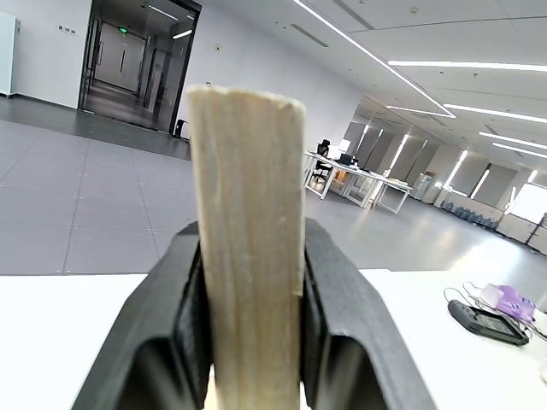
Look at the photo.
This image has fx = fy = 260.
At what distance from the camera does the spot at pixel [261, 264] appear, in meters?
around 0.063 meters
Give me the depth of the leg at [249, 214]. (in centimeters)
around 6.1 centimeters
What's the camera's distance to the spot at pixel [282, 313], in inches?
around 2.6 inches
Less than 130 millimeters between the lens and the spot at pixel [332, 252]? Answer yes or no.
yes
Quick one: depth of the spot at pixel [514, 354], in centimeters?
around 66.7 centimeters
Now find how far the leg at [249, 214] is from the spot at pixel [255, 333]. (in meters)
around 0.031 meters
